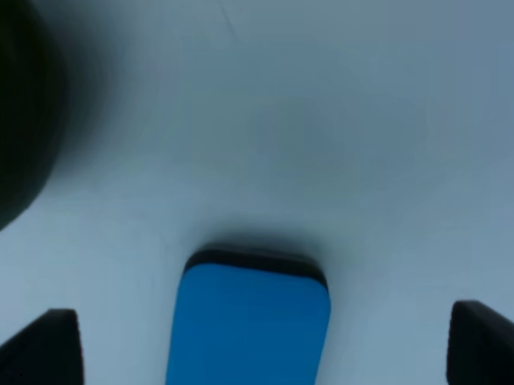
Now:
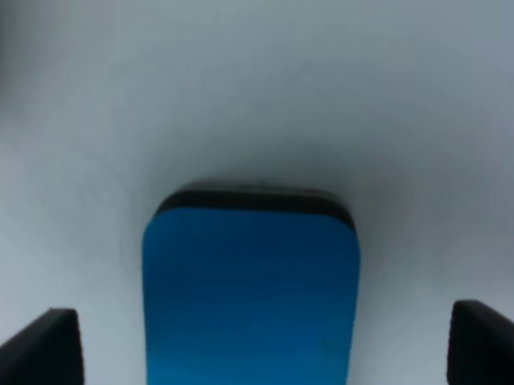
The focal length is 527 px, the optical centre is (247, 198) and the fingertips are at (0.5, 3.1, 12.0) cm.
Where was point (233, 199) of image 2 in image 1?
[243, 259]
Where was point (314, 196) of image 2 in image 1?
[302, 261]
